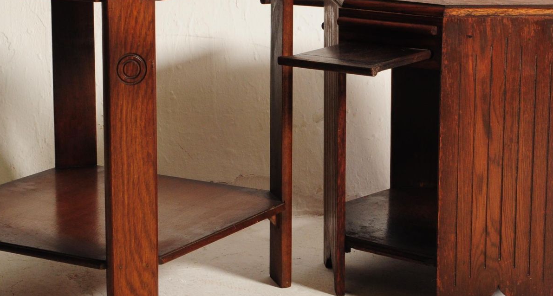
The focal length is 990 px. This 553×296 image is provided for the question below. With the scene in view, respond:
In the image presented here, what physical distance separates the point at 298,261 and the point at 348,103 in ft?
2.36

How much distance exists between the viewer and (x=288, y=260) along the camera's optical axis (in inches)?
106

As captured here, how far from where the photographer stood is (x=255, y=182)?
3495mm

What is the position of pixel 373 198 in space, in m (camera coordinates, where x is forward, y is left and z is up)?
(2.96, -0.29, -0.15)

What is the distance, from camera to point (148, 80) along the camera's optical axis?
2114 mm

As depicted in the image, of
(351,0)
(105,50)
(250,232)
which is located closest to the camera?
(105,50)

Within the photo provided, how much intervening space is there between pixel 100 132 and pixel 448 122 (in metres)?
1.52

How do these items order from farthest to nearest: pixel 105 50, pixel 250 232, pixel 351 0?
pixel 250 232
pixel 351 0
pixel 105 50

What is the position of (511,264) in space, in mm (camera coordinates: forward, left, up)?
(2399, -573, -284)

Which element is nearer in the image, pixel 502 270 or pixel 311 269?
pixel 502 270

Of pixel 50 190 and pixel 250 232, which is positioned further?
pixel 250 232

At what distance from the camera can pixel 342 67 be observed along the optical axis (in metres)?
2.17

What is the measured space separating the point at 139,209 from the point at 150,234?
64 mm

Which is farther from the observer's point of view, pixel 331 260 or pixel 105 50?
pixel 331 260

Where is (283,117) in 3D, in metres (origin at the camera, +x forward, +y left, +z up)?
(2.60, -0.02, 0.08)

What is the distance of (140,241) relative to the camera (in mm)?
2181

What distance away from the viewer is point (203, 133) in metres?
3.44

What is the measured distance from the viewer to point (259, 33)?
3.35 metres

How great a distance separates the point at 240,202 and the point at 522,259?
2.43ft

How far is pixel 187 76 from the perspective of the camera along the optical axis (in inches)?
133

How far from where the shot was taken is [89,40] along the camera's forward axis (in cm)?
289

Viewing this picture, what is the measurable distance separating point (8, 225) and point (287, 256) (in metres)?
0.74

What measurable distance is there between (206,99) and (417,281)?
1.05 m
